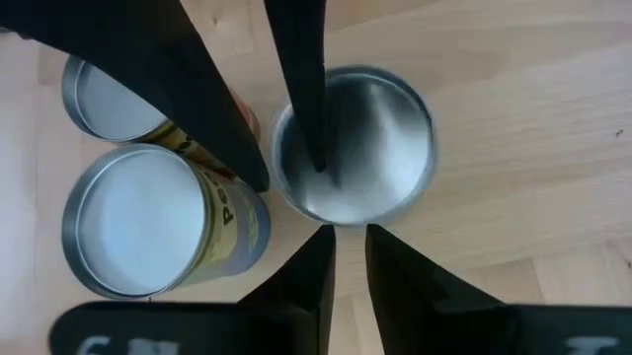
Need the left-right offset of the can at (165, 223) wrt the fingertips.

78 mm to the left

